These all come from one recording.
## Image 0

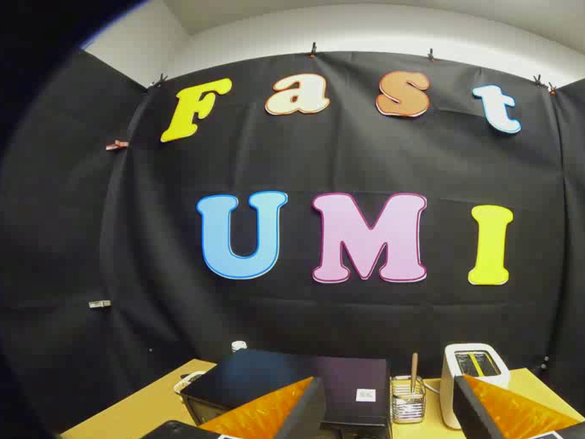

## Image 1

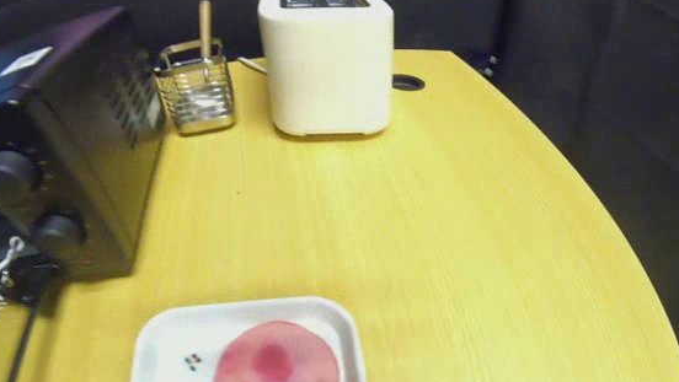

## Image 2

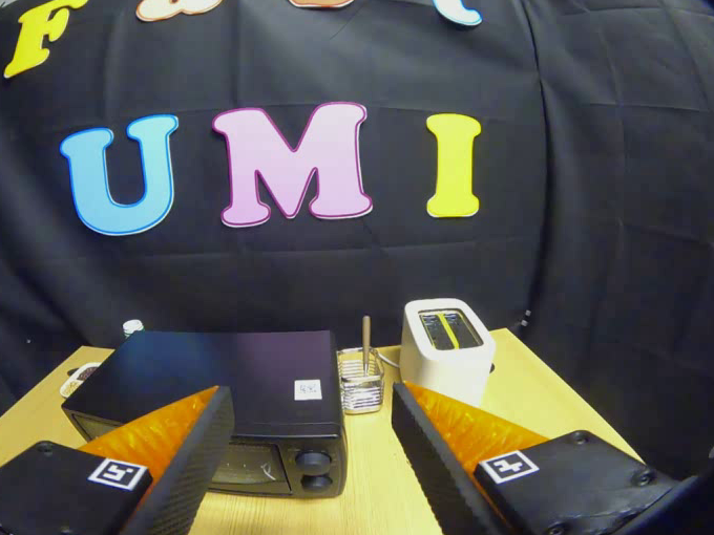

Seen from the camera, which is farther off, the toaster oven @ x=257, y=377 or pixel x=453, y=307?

pixel x=453, y=307

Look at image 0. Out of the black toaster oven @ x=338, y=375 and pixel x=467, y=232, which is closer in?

black toaster oven @ x=338, y=375

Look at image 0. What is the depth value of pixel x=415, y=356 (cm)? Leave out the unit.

55.1

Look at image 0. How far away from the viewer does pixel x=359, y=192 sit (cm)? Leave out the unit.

91.7

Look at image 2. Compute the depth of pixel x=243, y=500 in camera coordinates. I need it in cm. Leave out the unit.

34.5

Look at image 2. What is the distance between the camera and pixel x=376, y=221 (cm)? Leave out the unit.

91.7

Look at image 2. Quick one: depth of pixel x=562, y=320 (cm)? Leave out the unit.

104.5

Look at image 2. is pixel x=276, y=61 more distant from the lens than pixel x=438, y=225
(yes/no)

no

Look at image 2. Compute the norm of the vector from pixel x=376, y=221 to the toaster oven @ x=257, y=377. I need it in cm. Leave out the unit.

63.1

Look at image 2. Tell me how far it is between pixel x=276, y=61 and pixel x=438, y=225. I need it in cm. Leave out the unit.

69.1

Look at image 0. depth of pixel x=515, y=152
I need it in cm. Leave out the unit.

85.0

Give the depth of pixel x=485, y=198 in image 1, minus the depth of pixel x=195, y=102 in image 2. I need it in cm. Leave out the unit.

-33.0

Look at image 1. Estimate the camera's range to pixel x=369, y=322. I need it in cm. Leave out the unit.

27.4

